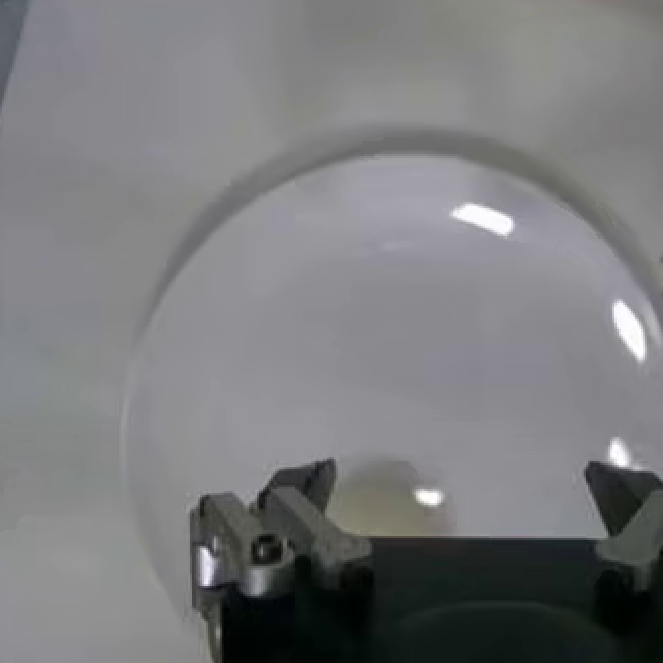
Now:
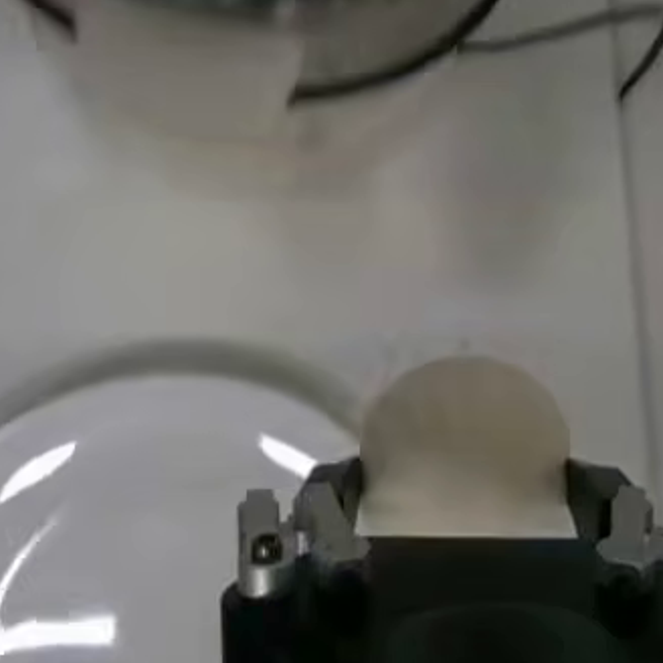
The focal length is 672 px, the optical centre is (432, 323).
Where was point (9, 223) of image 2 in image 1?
[326, 31]
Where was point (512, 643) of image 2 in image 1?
on the gripper
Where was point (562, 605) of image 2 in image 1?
on the gripper
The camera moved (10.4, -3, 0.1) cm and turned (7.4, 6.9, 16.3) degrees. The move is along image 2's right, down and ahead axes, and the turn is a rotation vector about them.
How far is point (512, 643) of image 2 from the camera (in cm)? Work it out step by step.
In image 1: it moves with the camera, so can't triangulate
Estimated depth ~ 13.4 cm
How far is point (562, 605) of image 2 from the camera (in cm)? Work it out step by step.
In image 1: it moves with the camera, so can't triangulate
Estimated depth ~ 14.7 cm
